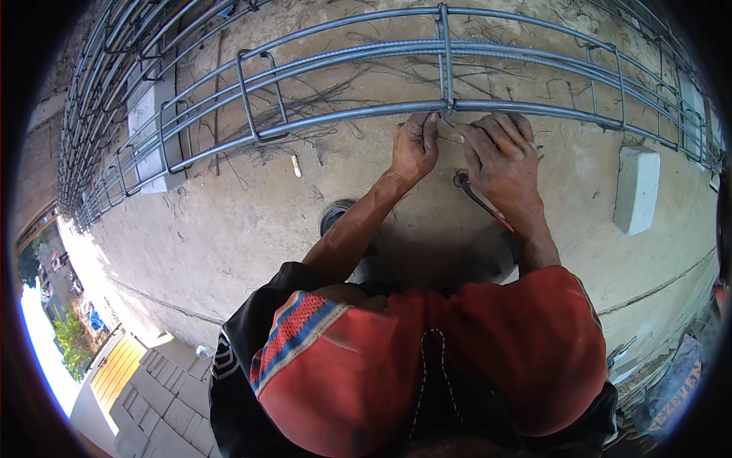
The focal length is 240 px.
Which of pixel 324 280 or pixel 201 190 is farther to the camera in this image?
pixel 201 190

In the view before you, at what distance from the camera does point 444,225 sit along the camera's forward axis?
0.447 m

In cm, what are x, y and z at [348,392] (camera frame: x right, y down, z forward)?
(-1.2, 7.5, 8.8)

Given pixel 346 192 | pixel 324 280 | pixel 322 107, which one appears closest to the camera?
pixel 324 280

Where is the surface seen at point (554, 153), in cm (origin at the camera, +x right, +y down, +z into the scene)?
(34.4, -14.0, 33.7)

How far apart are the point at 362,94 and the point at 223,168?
1.142ft

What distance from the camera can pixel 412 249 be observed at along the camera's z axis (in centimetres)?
45.8

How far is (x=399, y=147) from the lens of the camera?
299 millimetres

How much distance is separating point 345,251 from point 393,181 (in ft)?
0.382

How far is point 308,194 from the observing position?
44.9 centimetres

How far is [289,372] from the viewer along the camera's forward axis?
9.5 centimetres

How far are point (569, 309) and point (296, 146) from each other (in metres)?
0.450

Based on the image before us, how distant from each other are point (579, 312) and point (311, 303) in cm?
16.5

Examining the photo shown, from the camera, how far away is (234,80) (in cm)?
34.2

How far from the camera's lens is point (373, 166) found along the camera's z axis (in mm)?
410

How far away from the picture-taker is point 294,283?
0.294 m

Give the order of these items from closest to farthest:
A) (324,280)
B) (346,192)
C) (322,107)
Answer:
(324,280), (322,107), (346,192)

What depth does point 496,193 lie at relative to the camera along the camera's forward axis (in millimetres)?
220

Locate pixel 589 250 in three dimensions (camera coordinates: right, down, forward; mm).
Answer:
(535, 58, 403)

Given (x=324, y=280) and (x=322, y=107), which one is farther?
(x=322, y=107)

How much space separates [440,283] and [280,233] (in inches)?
14.09

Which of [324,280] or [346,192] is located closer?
[324,280]

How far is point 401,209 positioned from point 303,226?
20.9 centimetres
